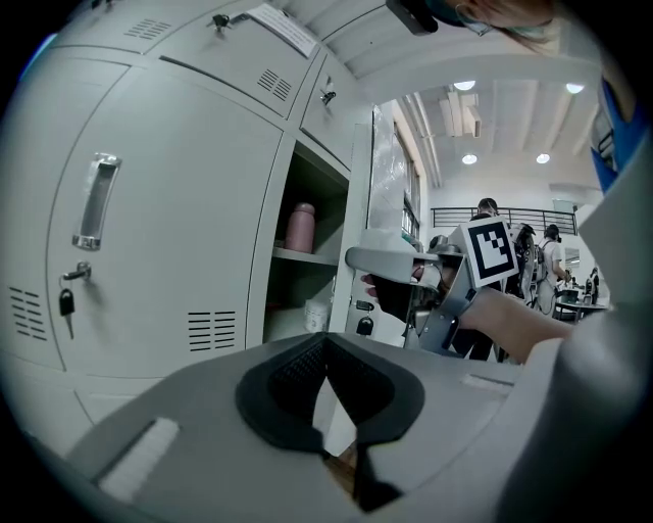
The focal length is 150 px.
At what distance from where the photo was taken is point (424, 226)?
4.836 m

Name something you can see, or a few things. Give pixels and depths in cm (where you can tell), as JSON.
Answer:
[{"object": "open locker", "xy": [306, 294], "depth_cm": 61.2}, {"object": "key", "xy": [66, 303]}, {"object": "handle", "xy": [95, 201]}, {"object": "pink bottle", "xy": [298, 228], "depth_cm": 39.2}]

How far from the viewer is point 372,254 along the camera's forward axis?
0.171m

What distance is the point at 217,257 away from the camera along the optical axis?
7.22 inches

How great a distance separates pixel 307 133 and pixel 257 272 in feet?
0.973

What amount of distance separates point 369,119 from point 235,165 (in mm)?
588

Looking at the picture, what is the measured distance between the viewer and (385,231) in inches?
19.49

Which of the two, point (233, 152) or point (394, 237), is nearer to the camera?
point (233, 152)

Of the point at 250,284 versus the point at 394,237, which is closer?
the point at 250,284

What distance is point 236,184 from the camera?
0.624 feet

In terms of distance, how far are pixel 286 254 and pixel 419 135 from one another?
5553mm

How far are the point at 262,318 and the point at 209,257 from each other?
129 mm

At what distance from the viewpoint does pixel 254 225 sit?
0.219m

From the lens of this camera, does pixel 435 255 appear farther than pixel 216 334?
No

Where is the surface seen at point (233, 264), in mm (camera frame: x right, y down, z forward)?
(-133, 7, 200)

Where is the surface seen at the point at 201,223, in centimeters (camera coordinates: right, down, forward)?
(-16.0, -4.6, 16.4)

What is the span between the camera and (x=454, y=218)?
4.668 meters

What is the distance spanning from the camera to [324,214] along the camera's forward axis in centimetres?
58.7
